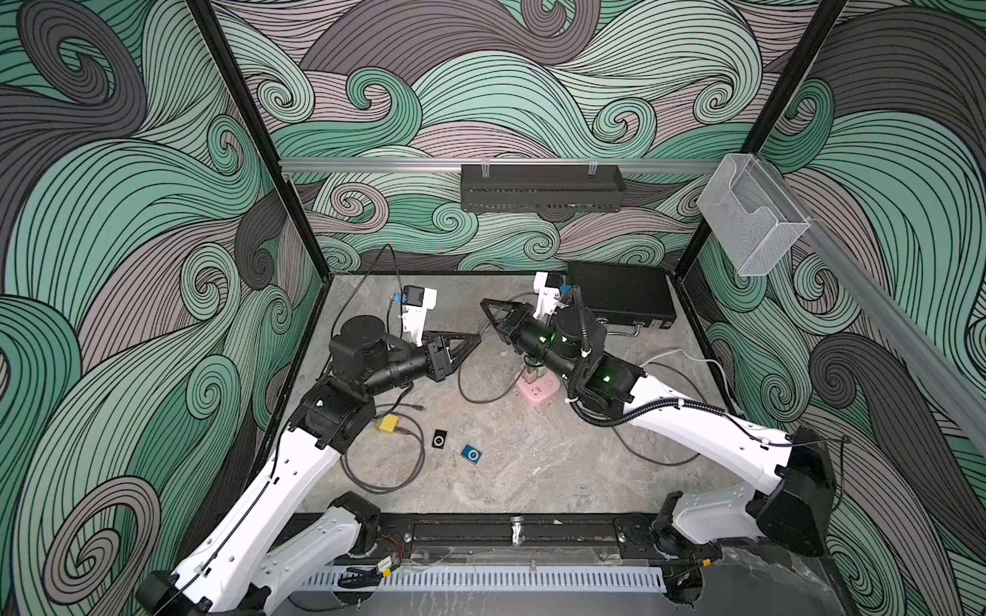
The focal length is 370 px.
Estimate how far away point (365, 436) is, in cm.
89.3
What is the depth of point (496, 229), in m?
1.153
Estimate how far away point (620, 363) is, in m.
0.551
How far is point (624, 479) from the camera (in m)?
0.825
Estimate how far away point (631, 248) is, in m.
1.217
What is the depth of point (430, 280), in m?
1.225
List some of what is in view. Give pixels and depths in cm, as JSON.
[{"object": "black mp3 player", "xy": [439, 440], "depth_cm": 87.3}, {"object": "blue mp3 player", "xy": [471, 454], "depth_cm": 85.2}, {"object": "white power strip cord", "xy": [731, 399], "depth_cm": 98.2}, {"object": "pink power strip", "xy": [538, 392], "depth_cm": 93.1}]
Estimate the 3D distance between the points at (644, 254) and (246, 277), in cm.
115.4
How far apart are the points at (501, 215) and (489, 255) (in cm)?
15.7
